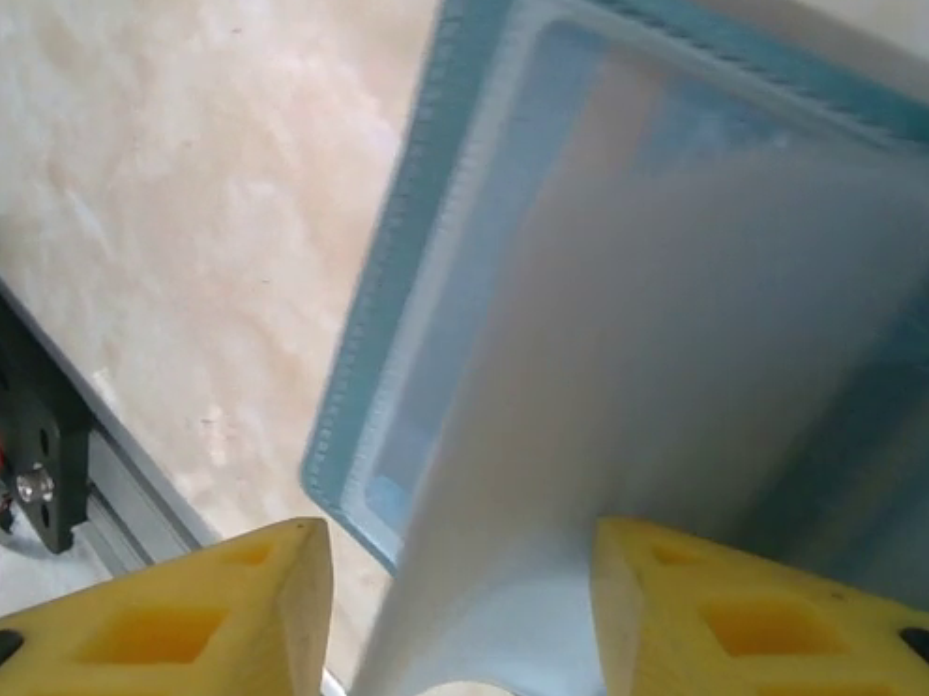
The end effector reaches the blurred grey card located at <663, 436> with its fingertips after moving 1 inch to the right, 1 inch up and 0 inches forward.
